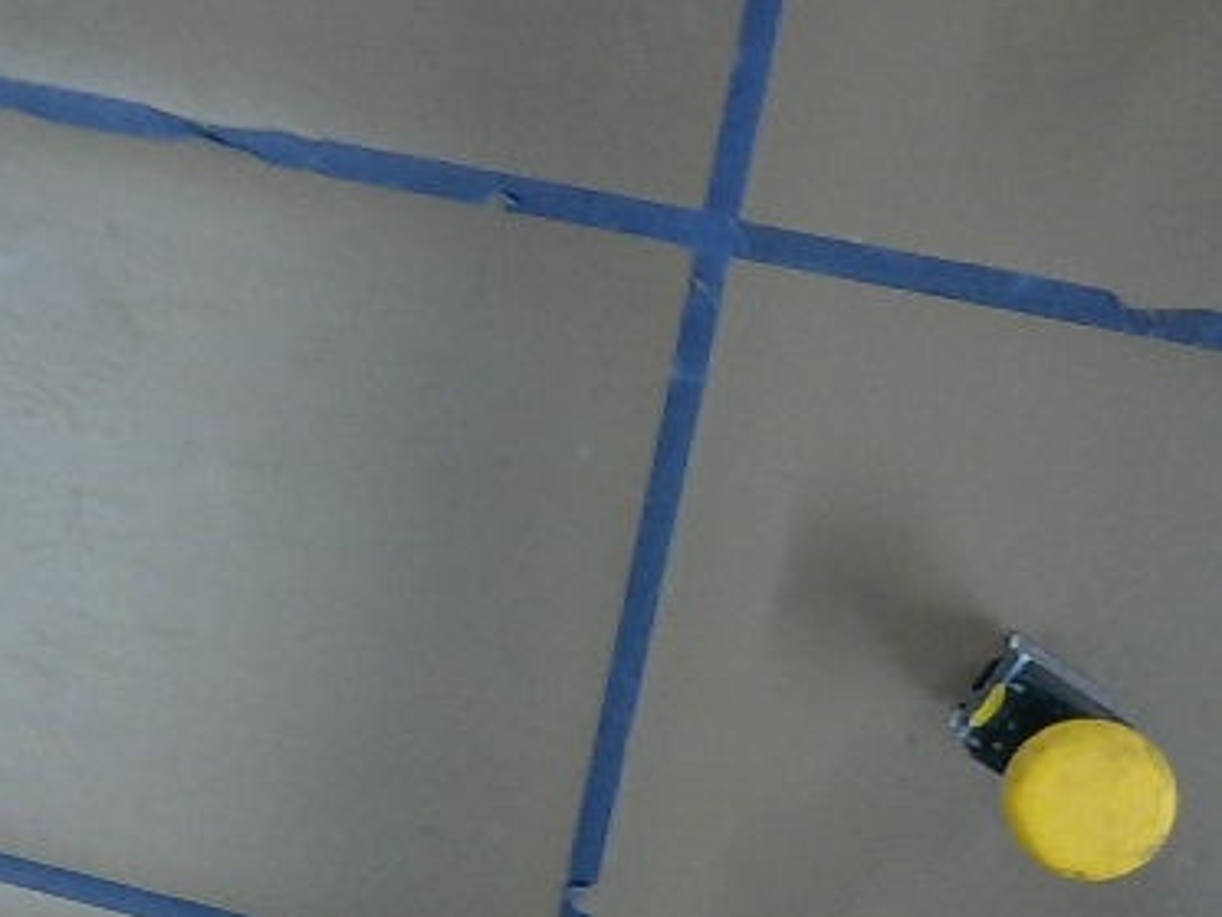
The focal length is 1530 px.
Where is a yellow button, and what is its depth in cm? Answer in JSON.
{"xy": [1088, 787], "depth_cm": 34.6}
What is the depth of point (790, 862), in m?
0.448
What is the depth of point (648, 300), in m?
0.422
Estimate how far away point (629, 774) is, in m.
0.451
